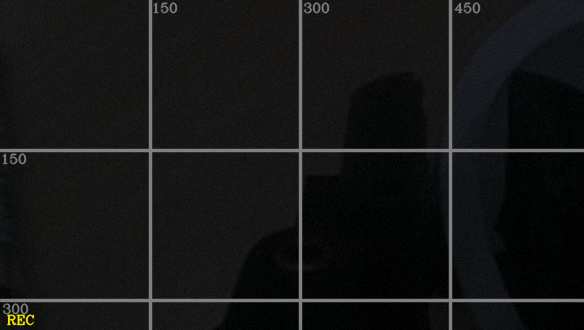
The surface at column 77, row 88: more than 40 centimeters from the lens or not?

No

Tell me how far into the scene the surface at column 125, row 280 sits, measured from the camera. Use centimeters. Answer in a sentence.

The camera is separated from the surface at column 125, row 280 by 18.5 centimeters.

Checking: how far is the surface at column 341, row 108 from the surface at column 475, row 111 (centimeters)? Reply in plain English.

Straight-line distance, the surface at column 341, row 108 to the surface at column 475, row 111: 11.0 centimeters.

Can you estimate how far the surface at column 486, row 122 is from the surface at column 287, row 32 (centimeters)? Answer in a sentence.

Going straight from the surface at column 287, row 32 to the surface at column 486, row 122 covers 13.1 centimeters.

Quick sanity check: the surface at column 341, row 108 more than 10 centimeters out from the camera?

Yes

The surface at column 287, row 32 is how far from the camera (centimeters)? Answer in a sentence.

The distance between the lens and the surface at column 287, row 32 is 22.9 centimeters.

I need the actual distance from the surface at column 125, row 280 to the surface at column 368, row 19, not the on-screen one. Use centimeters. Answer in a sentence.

The surface at column 368, row 19 lies at a distance from the surface at column 125, row 280 of about 10.9 centimeters.

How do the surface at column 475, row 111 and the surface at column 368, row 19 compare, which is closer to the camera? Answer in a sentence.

Depth-wise, of the surface at column 475, row 111 and the surface at column 368, row 19, the nearer is the surface at column 475, row 111.

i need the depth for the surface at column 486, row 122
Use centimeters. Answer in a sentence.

From where the picture was taken, the surface at column 486, row 122 is about 10.6 centimeters away.

